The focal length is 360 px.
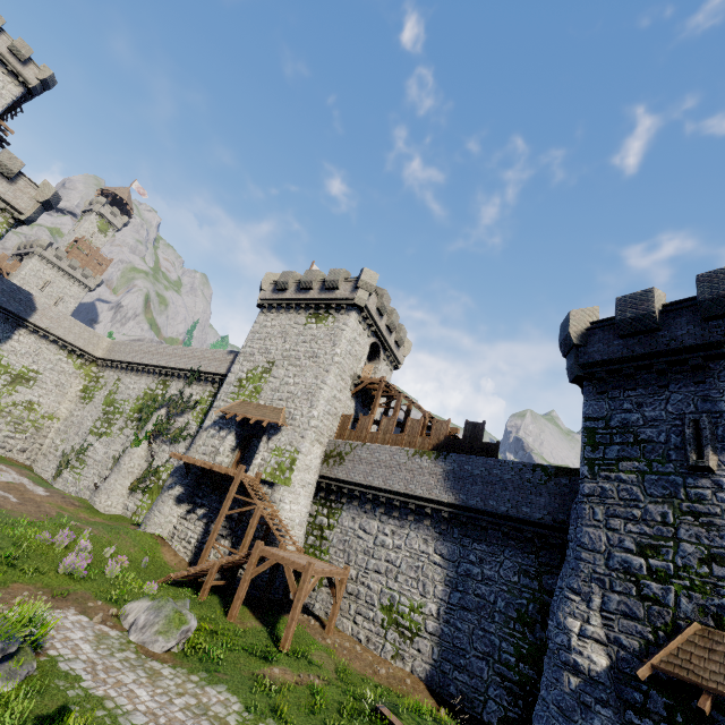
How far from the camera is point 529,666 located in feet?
45.6

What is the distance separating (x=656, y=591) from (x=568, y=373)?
8.46 metres

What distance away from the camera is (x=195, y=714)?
9.45 m

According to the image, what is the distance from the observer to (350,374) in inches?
1103

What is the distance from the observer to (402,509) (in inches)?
800

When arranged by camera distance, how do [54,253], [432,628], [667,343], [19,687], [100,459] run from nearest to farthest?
[19,687] < [667,343] < [432,628] < [100,459] < [54,253]

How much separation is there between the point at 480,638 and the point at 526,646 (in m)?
1.82

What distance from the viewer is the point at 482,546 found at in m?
17.0

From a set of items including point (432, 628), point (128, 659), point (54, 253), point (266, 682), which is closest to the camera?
point (128, 659)

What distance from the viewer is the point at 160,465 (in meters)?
31.7

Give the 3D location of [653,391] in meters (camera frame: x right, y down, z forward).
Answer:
(10.77, 1.07, 13.44)

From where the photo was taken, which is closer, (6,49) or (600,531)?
(600,531)

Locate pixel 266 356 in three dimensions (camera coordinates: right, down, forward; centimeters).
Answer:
(-769, -50, 2911)

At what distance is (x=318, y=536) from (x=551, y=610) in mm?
13871

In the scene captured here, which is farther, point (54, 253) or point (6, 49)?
point (54, 253)

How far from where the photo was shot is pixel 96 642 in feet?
37.1

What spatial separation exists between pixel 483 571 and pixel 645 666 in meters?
7.28

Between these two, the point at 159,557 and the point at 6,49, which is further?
the point at 6,49

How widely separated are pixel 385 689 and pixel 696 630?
1121 centimetres

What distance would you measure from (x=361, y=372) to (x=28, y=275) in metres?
69.7

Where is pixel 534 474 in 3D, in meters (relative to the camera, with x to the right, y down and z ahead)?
(7.92, 5.15, 16.73)

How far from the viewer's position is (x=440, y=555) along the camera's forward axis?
17.9 metres

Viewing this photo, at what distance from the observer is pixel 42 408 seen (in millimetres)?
39531
